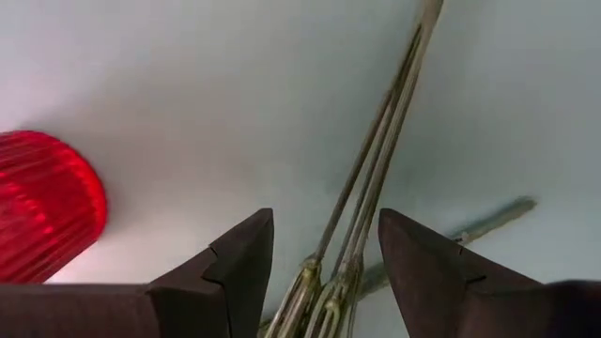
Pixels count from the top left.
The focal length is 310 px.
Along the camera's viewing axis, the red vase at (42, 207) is 11.1 centimeters out.
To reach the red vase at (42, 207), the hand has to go left.
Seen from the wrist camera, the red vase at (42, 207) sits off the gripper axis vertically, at 0.5 centimeters up.
